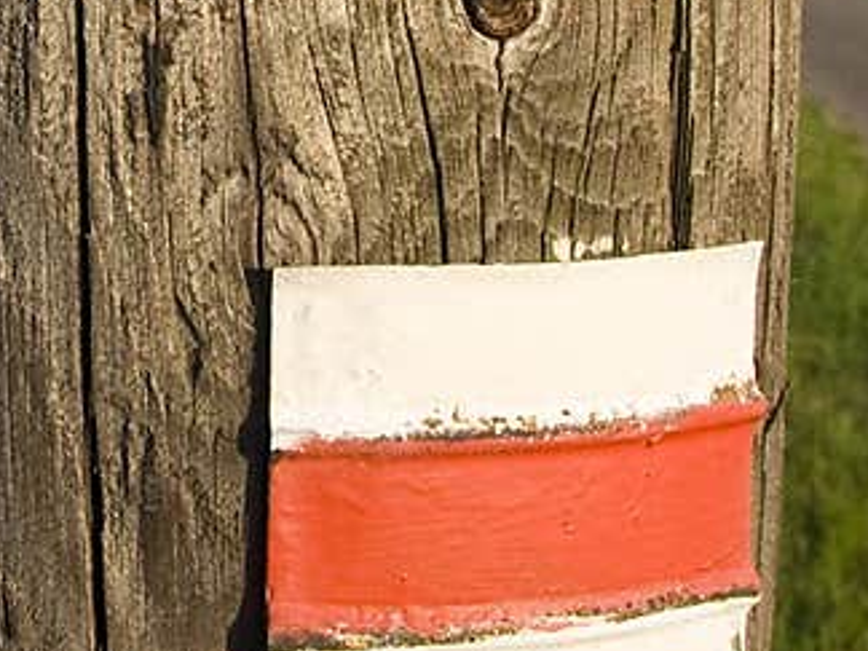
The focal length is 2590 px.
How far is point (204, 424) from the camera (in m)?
0.512
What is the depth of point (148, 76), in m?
0.506
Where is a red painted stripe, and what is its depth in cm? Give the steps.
Pixel: (507, 526)
Edge pixels: (269, 561), (754, 494)
Size in pixels = √((754 − 269)² + (561 − 494)²) = 490 px
True size ≈ 9.5 cm
Distance from the camera = focal length × true size ÷ size in pixels = 2590 × 9.5 ÷ 490 = 50.2 cm
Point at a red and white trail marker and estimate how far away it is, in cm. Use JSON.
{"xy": [507, 526], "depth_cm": 50.3}
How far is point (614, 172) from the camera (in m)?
0.528
